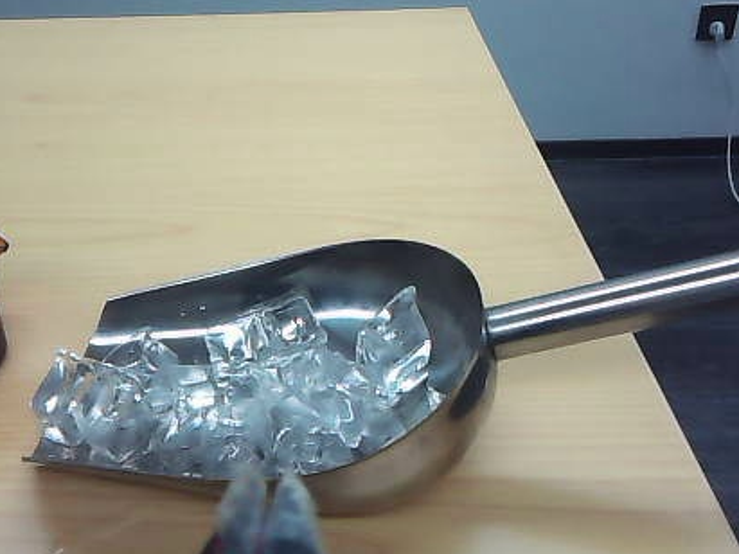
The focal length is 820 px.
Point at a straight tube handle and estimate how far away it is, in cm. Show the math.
Pixel: (642, 295)
Edges: (638, 274), (650, 325)
Size in the image = √((650 − 638)² + (325 − 274)²) = 52 px
True size ≈ 1.7 cm
Distance from the camera = focal length × true size / size in the image = 820 × 1.7 / 52 = 26.8 cm
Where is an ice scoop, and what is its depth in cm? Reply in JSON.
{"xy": [355, 367], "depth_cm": 30.2}
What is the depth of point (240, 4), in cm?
179.8
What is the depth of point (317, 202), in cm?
45.7
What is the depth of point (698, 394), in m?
1.393
